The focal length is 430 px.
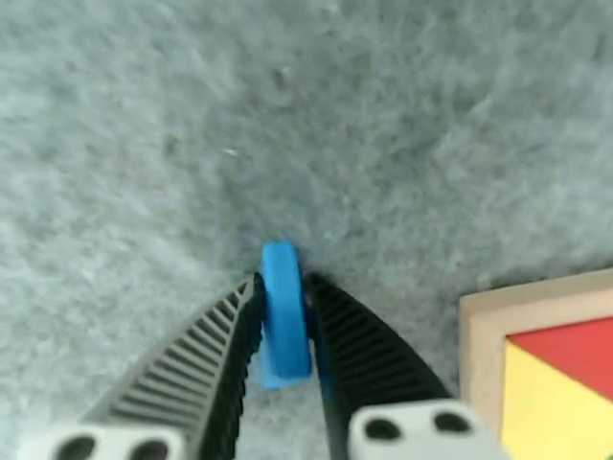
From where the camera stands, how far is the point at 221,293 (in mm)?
119

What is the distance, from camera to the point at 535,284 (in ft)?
0.395

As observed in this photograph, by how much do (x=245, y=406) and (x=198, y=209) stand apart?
0.063 metres

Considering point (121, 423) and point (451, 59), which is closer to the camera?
point (121, 423)

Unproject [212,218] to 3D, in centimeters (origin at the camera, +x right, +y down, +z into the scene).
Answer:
(-2.2, -0.2, 11.4)

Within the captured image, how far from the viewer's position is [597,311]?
11.7 cm

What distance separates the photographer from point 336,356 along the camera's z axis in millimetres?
91

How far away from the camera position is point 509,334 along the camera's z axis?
4.77 inches

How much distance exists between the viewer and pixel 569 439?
0.132m

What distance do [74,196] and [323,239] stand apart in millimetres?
63

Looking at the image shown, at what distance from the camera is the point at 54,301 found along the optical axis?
116mm

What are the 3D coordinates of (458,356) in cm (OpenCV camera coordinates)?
(4.9, 3.9, 13.2)

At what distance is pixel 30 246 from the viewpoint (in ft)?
0.359

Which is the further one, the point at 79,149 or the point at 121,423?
the point at 79,149

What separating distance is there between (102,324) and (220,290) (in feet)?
0.110

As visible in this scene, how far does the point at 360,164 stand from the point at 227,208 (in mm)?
36

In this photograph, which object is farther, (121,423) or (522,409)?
(522,409)

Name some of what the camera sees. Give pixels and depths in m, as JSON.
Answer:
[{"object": "tray", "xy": [482, 334], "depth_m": 0.117}]
